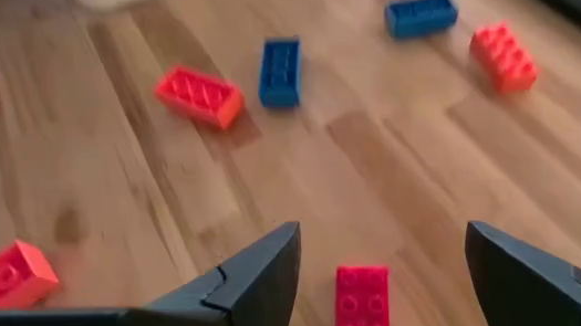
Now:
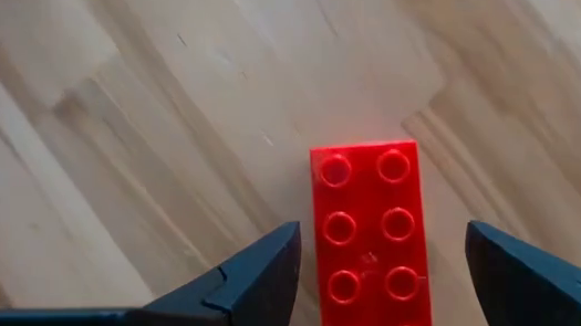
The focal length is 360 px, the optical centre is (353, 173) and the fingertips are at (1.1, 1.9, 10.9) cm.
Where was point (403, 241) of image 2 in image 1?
[378, 312]
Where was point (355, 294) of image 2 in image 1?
out of view
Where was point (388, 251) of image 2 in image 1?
[371, 317]
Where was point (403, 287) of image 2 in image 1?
out of view
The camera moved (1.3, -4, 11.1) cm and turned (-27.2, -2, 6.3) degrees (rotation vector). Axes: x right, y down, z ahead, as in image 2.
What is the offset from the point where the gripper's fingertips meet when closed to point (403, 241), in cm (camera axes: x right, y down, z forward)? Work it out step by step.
Same point in image 1: (378, 312)
Lens distortion: small
With the camera's turn undone = (378, 312) rotated by (27.2, 2, -6.3) degrees = (394, 131)
Disparity in y = 131 - 241 = -110 px
Pixels from centre = 131 - 173 = -42 px
Depth = (focal length · move down - pixels from centre · move ahead) / disparity = (360 · (-4) - (-42) · 11.1) / (-110) = (-1440 - (-466.2)) / (-110) = -973.8 / (-110) = 8.9 cm
Right of the camera = (x - centre x) · depth / focal length = (403 - 353) · 8.9 / 360 = 1.2 cm
Down from the camera = (y - centre y) · depth / focal length = (241 - 173) · 8.9 / 360 = 1.7 cm
From the fingertips = (right, down, depth) - fingertips = (1.2, 1.7, 8.9) - (1.1, 1.9, 10.9) = (0.1, -0.2, -2.0) cm
Between the fingers? yes
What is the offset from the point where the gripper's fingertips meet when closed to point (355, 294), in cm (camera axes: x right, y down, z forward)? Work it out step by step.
Same point in image 1: out of view, so can't triangulate
Depth by eye ≈ 9.6 cm
Right of the camera = (x - centre x) · depth / focal length = (355 - 353) · 9.6 / 360 = 0.1 cm
Down from the camera = (y - centre y) · depth / focal length = (294 - 173) · 9.6 / 360 = 3.2 cm
From the fingertips = (right, down, depth) - fingertips = (0.1, 3.2, 9.6) - (1.1, 1.9, 10.9) = (-1.0, 1.3, -1.3) cm
Between the fingers? yes
